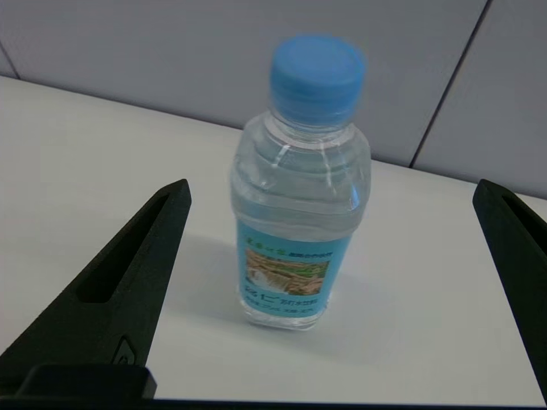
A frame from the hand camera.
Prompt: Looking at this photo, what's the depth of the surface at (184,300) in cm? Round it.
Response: Approx. 25 centimetres

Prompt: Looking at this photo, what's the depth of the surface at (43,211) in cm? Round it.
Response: Approx. 29 centimetres

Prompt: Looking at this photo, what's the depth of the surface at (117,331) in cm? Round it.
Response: Approx. 8 centimetres

